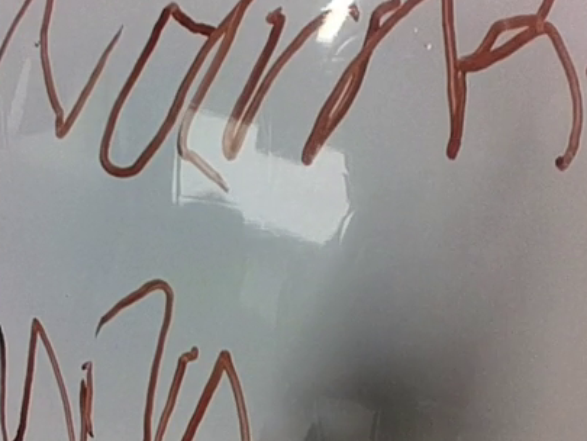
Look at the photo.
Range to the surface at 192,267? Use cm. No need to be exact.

approx. 12 cm

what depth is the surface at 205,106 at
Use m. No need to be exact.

approx. 0.12 m

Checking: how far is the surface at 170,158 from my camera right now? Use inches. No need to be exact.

approx. 5 in

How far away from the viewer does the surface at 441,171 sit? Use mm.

approx. 110 mm

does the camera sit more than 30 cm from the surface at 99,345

no

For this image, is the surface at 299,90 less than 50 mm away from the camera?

no

